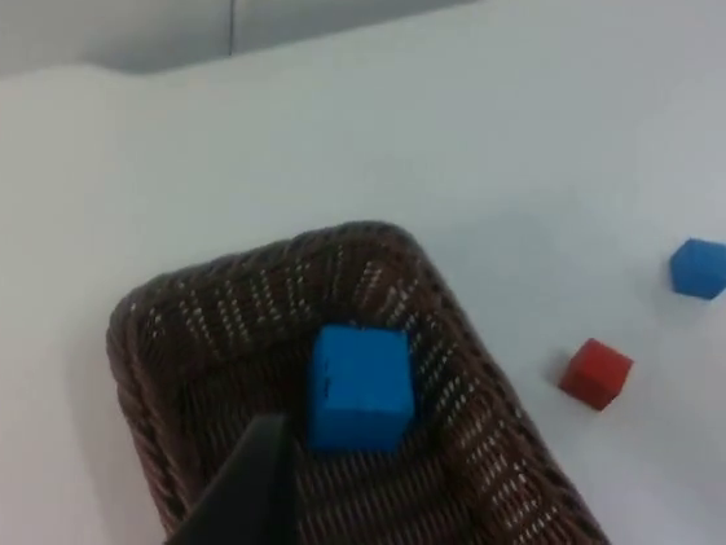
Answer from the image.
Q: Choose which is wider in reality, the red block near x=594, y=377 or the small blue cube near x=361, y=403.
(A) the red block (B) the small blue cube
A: B
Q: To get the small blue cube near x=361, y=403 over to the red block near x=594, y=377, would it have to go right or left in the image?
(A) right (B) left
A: A
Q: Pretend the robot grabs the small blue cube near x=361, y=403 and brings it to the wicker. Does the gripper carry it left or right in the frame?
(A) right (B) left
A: B
